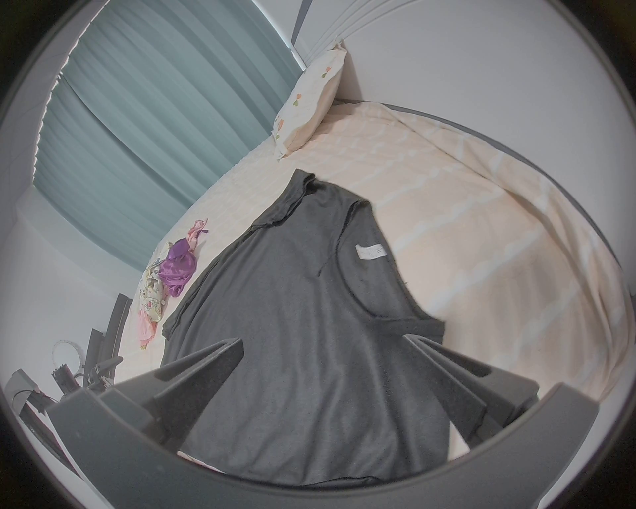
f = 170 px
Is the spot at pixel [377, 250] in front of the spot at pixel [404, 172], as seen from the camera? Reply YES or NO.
YES
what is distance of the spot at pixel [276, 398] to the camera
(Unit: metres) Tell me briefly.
Approximately 0.155 meters.
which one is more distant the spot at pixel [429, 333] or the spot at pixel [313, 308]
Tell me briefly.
The spot at pixel [313, 308] is farther.
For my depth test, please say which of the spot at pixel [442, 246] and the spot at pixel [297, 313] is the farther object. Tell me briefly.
That would be the spot at pixel [297, 313].
